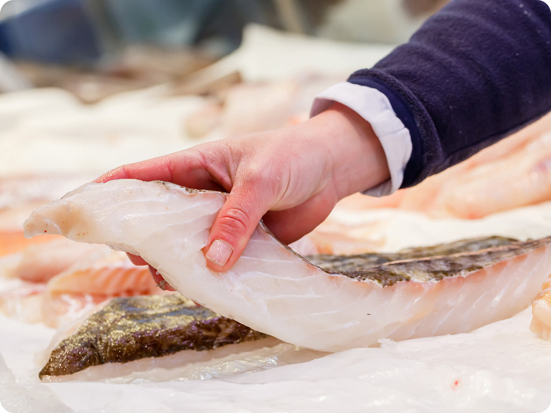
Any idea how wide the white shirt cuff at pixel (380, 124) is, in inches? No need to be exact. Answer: 4
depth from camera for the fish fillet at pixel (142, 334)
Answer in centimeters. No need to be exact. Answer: 54
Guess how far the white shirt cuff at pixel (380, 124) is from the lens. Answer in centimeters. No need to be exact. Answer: 61
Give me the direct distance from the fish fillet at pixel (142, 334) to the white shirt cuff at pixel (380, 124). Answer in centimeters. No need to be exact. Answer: 25
